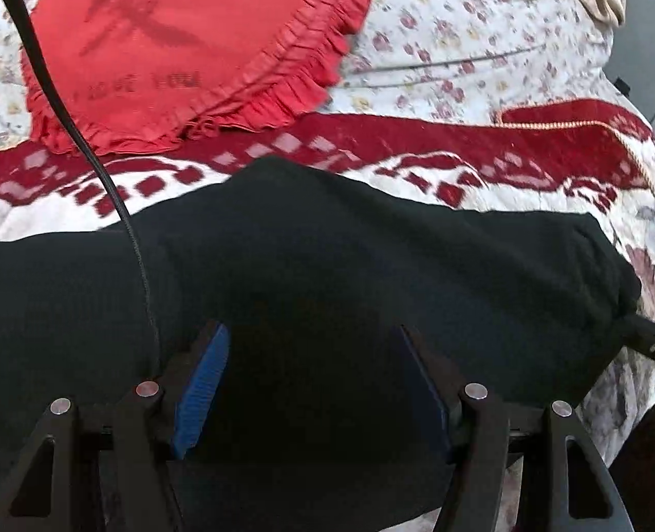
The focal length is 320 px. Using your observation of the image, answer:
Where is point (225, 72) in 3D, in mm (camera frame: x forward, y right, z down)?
(238, -91, -176)

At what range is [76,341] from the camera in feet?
0.36

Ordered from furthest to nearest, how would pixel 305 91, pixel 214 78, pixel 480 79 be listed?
1. pixel 480 79
2. pixel 305 91
3. pixel 214 78

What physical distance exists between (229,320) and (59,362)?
0.09m

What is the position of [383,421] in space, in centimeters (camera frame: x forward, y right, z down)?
(12.6, 2.5, 6.8)

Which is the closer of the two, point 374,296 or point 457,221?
point 374,296

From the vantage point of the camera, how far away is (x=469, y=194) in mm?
247

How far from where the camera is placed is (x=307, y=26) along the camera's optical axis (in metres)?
0.25

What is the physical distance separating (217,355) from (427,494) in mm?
110

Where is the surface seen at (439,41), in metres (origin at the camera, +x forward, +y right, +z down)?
(0.356, 0.170, -0.324)

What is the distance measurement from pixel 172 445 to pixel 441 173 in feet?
0.92

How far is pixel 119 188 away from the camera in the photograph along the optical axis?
199mm

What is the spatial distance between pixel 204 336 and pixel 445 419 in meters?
0.08

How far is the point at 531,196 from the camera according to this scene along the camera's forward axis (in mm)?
271

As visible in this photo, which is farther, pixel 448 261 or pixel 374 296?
pixel 448 261

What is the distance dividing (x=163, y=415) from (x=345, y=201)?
15.3cm

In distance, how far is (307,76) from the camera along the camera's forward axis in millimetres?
284

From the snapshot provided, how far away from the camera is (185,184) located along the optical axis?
211 mm

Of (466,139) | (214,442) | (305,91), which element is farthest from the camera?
(466,139)

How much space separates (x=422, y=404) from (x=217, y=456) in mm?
85

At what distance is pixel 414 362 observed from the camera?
94 mm

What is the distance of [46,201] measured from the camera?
180 mm

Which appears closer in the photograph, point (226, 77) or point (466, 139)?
point (226, 77)
